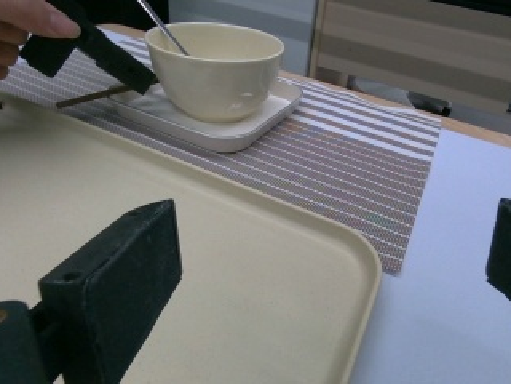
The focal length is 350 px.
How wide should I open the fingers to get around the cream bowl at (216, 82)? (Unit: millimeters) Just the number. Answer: 101
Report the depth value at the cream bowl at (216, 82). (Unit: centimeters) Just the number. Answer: 27.5
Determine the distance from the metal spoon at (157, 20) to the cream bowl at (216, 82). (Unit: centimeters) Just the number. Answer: 10.8
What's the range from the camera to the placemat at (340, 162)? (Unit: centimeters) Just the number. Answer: 29.9
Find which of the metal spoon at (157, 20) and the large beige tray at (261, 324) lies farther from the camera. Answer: metal spoon
